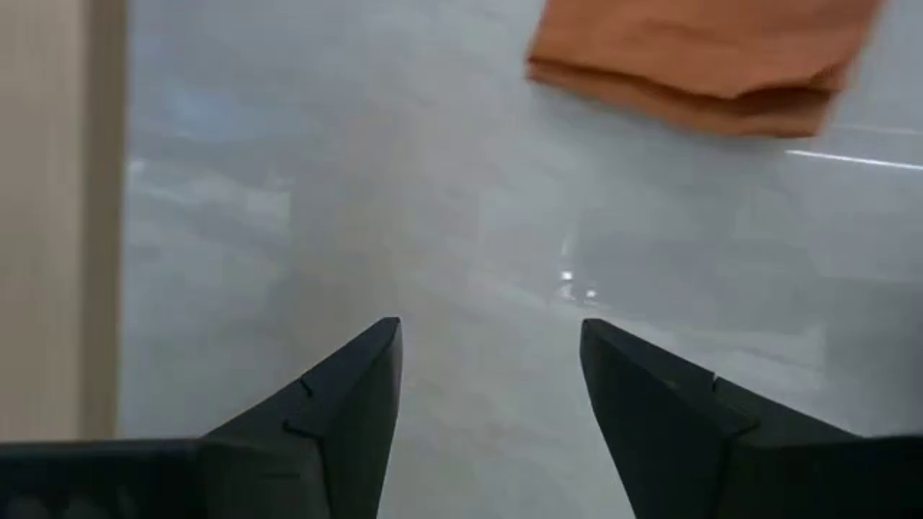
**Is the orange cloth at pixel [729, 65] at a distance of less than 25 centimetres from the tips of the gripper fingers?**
Yep.

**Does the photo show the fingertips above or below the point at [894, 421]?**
Above.

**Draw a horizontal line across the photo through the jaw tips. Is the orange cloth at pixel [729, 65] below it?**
Nope.

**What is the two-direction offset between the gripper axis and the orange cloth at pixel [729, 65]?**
Right: 9.0 centimetres / up: 6.3 centimetres.

